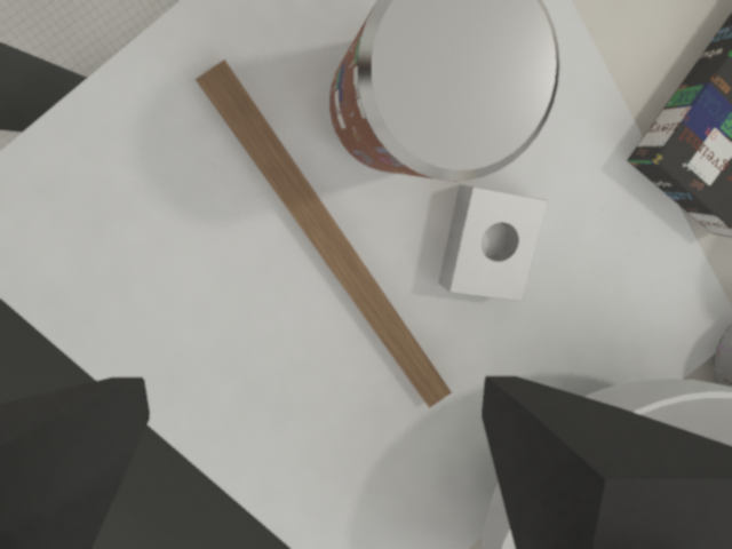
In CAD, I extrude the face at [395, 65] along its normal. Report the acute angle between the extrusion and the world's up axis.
0 deg

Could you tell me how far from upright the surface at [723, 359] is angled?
0 deg

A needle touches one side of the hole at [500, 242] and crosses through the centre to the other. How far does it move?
0.024 meters

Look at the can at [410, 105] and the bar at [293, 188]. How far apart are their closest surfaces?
0.027 meters

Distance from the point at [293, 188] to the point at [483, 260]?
0.117 meters

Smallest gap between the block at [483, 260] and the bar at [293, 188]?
0.032 meters

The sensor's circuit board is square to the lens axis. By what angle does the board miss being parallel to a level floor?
17 deg

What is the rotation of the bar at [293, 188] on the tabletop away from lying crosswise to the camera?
57 deg

